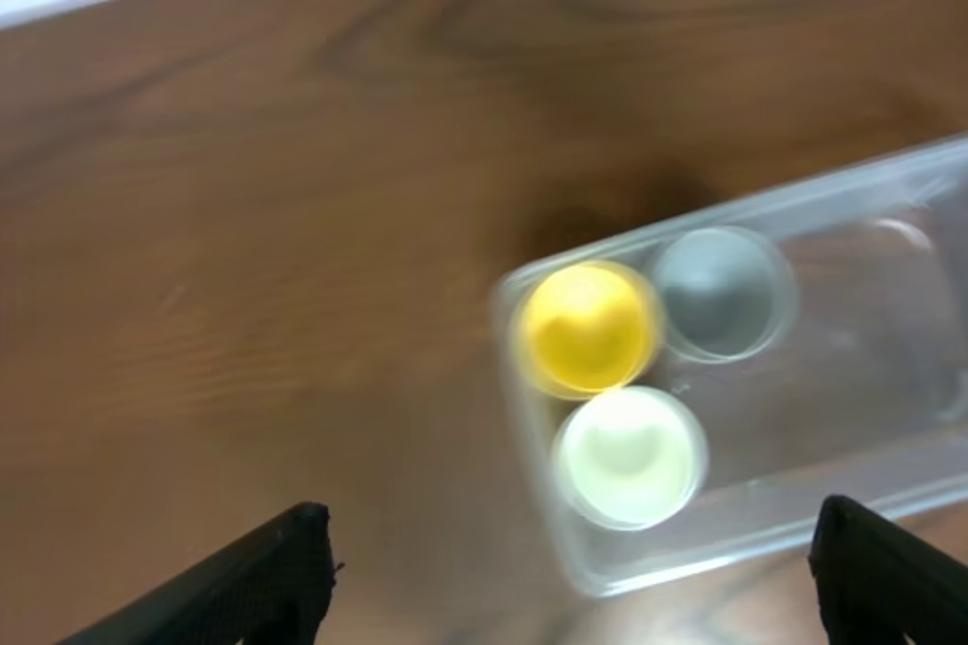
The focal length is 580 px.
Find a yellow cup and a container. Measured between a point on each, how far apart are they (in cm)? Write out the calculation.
Yellow cup: pixel (588, 314), depth ≈ 35.3 cm
Container: pixel (936, 391), depth ≈ 40.9 cm
Difference in the image plane ≈ 25.5 cm
Depth difference = 40.9 - 35.3 = 5.6 cm
Straight-line distance = √(difference in the image plane² + depth difference²) = √(25.5² + 5.6²) = 26.1 cm
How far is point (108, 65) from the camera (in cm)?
46.9
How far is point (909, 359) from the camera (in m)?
0.412
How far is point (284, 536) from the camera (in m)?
0.082
